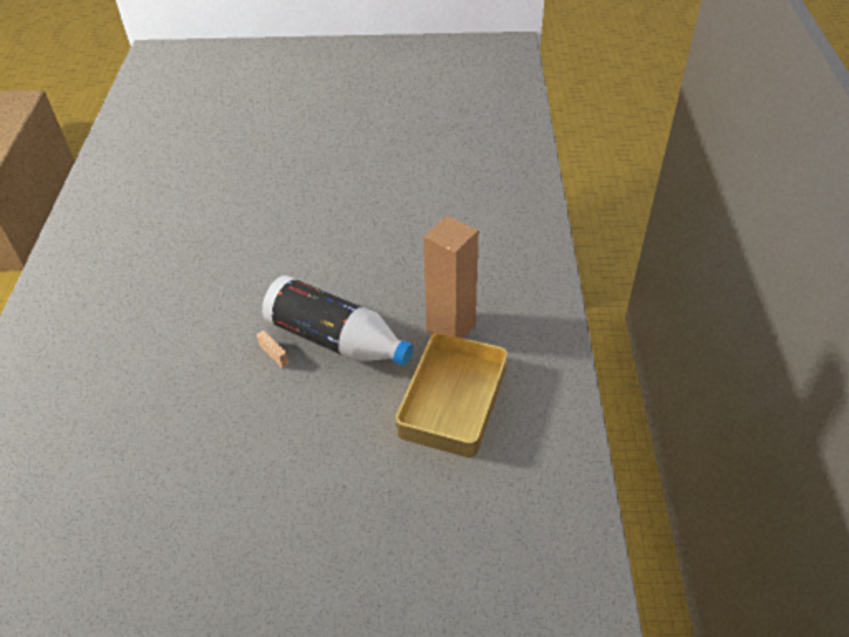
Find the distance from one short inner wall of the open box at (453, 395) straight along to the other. 5.7 inches
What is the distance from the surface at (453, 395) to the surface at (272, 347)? 9.6 inches
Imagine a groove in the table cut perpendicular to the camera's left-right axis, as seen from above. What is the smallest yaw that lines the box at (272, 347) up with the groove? 40°
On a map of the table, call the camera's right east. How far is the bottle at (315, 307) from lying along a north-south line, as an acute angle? 59°
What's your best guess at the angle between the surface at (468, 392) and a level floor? 0°
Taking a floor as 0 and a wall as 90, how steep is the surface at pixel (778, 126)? 90°
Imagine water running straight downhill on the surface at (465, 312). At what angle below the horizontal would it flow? 90°
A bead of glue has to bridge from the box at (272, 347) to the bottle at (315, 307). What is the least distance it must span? 0.6 inches
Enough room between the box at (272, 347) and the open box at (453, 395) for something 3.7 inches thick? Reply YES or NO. YES
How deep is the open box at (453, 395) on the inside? 1.2 inches
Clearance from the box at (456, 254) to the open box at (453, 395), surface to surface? 0.3 inches
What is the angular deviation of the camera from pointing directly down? 42°
